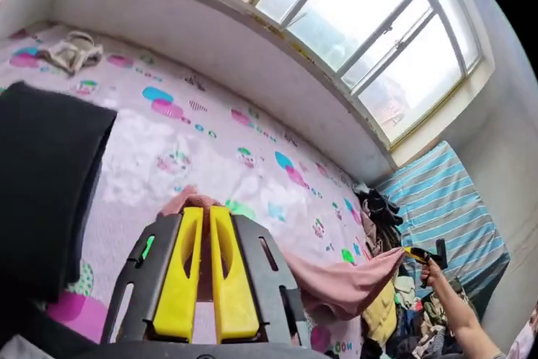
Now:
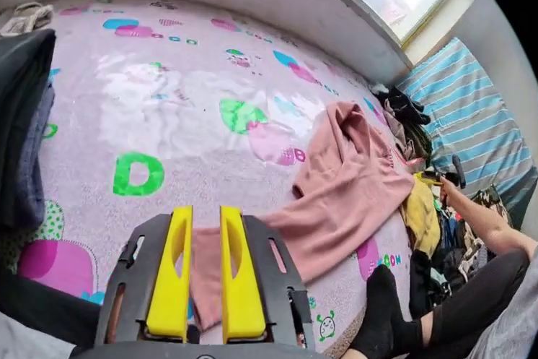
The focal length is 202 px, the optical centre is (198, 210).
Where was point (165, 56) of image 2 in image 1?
[190, 147]
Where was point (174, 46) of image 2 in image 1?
[197, 135]
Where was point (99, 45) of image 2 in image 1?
[135, 113]
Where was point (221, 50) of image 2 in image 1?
[233, 147]
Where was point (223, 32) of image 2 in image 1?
[239, 127]
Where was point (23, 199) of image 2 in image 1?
[76, 265]
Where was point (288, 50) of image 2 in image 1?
[288, 151]
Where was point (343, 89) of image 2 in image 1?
[327, 190]
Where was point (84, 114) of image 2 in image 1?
[119, 189]
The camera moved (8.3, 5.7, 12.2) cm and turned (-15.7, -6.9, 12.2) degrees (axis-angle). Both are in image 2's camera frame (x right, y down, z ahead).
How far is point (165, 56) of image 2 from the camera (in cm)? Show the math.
Same point in image 1: (190, 147)
Lens distortion: too large to triangulate
Depth ≈ 51.2 cm
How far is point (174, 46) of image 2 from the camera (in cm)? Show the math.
Same point in image 1: (197, 135)
Lens distortion: too large to triangulate
Depth ≈ 54.7 cm
